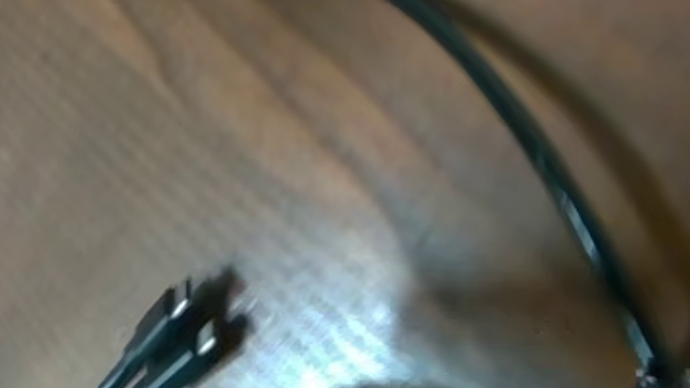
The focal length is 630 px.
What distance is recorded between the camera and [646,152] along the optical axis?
11.2 cm

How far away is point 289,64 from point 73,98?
78mm

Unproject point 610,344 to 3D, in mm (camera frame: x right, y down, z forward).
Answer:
(48, 27, 112)

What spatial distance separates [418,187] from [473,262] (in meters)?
0.020

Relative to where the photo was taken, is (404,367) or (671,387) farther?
(404,367)

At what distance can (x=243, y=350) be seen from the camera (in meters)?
0.151

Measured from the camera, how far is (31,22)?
200mm

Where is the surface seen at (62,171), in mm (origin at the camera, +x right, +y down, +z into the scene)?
(-86, -7, 188)

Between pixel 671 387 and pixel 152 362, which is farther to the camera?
pixel 152 362

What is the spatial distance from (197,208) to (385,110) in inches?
2.26

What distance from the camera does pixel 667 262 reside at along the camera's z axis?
4.29 inches

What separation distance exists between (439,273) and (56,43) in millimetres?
141

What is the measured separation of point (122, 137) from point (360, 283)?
0.279 feet

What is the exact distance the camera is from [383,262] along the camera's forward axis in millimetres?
135

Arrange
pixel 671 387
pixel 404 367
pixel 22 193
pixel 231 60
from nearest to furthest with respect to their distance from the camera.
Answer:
pixel 671 387, pixel 404 367, pixel 231 60, pixel 22 193

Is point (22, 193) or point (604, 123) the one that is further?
point (22, 193)

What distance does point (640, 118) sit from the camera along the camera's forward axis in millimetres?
113

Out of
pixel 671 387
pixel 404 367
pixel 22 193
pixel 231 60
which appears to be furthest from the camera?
pixel 22 193

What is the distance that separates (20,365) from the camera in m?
0.194

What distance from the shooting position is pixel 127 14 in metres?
0.178

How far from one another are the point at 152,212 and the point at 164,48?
4.5 cm

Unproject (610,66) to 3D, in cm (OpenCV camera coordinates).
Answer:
(4.8, -2.3, 11.6)

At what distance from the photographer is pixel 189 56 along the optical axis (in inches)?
6.51
